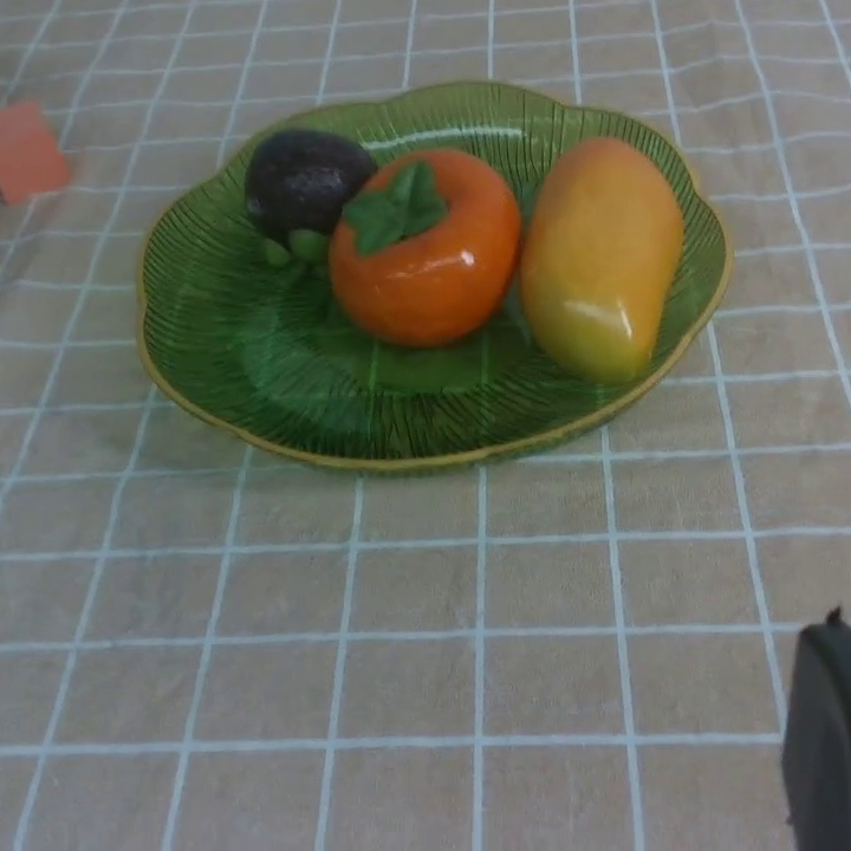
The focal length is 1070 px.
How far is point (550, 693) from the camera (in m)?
0.35
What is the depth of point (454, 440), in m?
0.42
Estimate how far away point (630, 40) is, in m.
0.61
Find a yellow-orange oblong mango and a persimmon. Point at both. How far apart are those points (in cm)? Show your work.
Yellow-orange oblong mango: at (602, 252), depth ≈ 41.0 cm
Persimmon: at (423, 252), depth ≈ 41.2 cm
Difference across the image ≈ 6.8 cm
Depth difference = 41.2 − 41.0 = 0.2 cm
Straight-line distance = √(difference across the image² + depth difference²) = √(6.8² + 0.2²) = 6.8 cm
